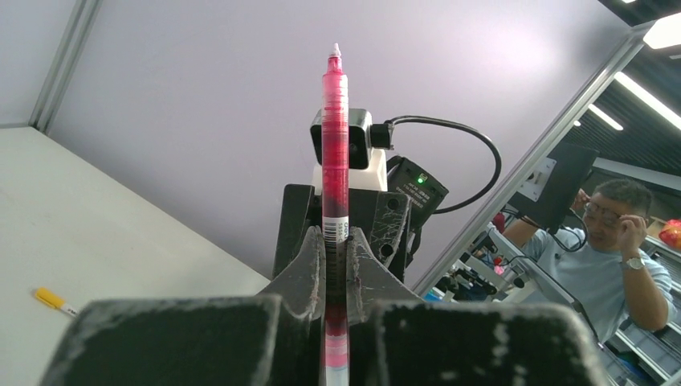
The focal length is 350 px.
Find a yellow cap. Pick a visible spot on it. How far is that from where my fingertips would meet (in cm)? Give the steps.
Where the fingertips would meet: at (338, 235), depth ≈ 14.9 cm
Yellow cap: at (46, 297), depth ≈ 49.2 cm
Ahead = object depth − fingertip depth = 49.2 − 14.9 = 34.3 cm
Right of the fingertips ≈ -42.5 cm
Down from the fingertips ≈ 13.0 cm
Distance = √(ahead² + right² + down²) = √(34.3² + (-42.5)² + 13.0²) = 56.1 cm
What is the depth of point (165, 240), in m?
0.750
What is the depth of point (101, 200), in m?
0.735
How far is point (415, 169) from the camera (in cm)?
31.6
